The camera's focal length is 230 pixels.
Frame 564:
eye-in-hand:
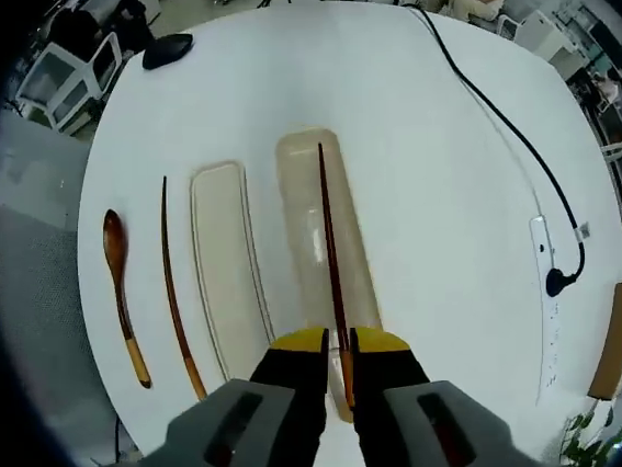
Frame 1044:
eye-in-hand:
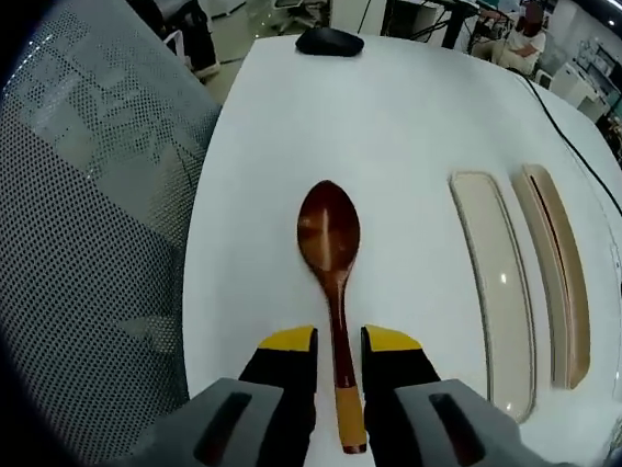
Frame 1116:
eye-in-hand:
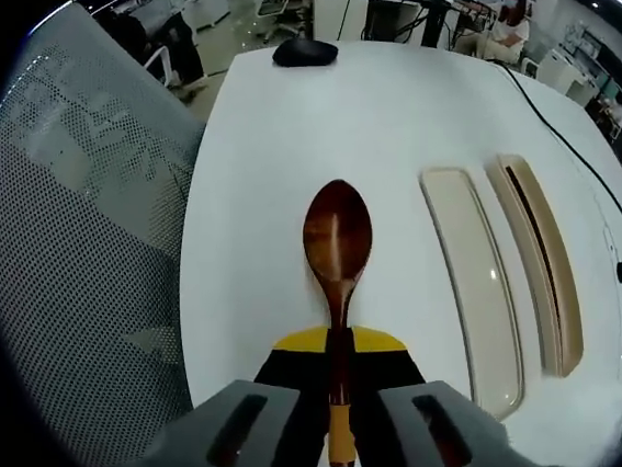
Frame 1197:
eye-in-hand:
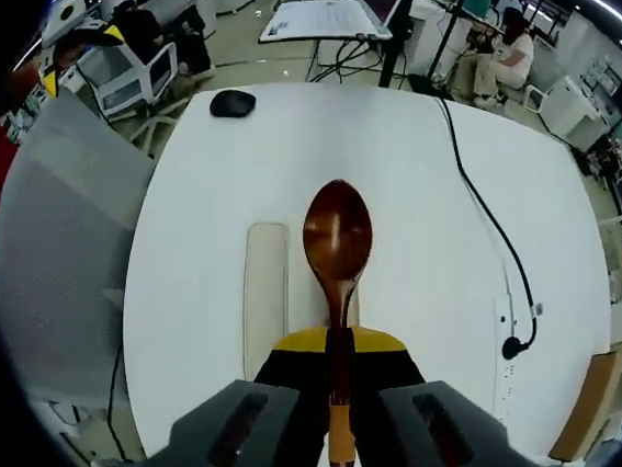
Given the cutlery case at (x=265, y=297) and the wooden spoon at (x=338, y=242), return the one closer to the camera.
the wooden spoon
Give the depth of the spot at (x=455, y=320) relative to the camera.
10.0 inches
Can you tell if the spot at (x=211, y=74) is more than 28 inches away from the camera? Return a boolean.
true
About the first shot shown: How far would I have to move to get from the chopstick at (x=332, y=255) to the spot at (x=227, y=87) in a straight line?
8.8 inches
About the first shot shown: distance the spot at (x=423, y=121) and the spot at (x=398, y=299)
7.3 inches
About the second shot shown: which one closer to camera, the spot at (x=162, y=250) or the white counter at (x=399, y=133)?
the spot at (x=162, y=250)
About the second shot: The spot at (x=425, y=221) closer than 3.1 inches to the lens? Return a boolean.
false
